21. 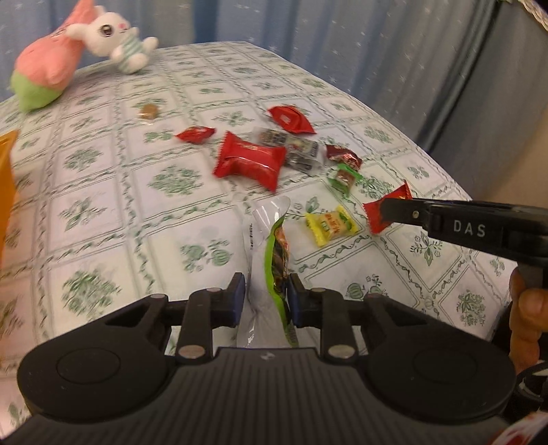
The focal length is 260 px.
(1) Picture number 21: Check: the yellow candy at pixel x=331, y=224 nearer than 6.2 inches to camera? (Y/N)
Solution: N
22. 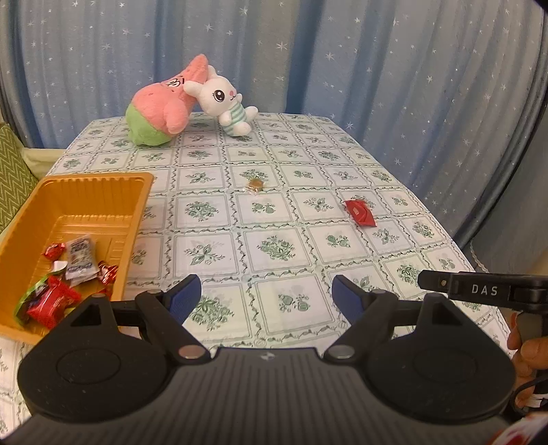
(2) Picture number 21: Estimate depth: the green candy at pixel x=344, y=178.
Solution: Roughly 10.2 inches from the viewpoint.
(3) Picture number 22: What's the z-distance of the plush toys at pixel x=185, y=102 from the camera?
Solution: It's roughly 20.5 inches from the lens.
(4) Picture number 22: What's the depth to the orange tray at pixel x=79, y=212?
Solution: I'd say 13.5 inches.
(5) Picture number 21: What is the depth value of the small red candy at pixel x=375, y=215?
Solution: Close to 8.5 inches.
